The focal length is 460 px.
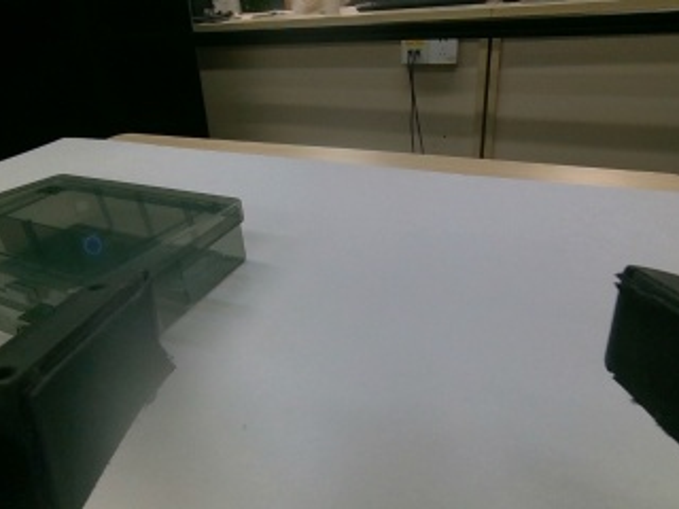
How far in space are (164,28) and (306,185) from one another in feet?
3.627

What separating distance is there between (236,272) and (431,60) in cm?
132.5

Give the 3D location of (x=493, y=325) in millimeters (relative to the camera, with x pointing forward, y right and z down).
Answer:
(257, 86, 40)

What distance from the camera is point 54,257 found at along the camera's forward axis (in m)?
0.335

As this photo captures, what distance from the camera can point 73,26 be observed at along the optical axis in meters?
1.052

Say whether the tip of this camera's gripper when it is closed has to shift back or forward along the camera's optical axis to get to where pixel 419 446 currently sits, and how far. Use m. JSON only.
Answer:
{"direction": "forward", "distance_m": 0.084}

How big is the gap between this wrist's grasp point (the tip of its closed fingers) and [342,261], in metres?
0.213

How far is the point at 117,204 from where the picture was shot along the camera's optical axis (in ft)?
1.235

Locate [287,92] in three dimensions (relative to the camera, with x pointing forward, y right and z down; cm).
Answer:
(166.0, -18.7, -58.5)

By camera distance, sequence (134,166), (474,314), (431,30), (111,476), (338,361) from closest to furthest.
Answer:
(111,476) → (338,361) → (474,314) → (134,166) → (431,30)

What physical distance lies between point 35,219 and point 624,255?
44.4 cm

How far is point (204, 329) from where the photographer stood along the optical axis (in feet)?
0.900

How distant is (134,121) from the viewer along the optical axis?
4.076 feet

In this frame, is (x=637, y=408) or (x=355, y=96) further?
(x=355, y=96)

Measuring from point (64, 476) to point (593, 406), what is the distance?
21.1 centimetres

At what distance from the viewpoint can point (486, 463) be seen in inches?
7.34

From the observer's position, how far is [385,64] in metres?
1.498

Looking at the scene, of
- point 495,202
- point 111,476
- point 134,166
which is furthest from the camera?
point 134,166

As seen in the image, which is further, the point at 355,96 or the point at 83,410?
the point at 355,96

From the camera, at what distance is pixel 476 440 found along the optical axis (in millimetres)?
196

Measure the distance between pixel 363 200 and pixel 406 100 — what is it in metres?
1.237

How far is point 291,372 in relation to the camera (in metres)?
0.239

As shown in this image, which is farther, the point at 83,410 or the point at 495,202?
the point at 495,202

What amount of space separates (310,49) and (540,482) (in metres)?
1.594

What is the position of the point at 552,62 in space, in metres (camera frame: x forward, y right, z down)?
(1.351, 0.628, -0.566)

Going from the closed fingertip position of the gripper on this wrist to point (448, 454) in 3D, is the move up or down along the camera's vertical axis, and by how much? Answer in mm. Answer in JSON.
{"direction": "down", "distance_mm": 77}

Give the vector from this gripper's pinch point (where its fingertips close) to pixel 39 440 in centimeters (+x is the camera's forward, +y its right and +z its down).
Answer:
(-5.5, -4.6, 1.7)
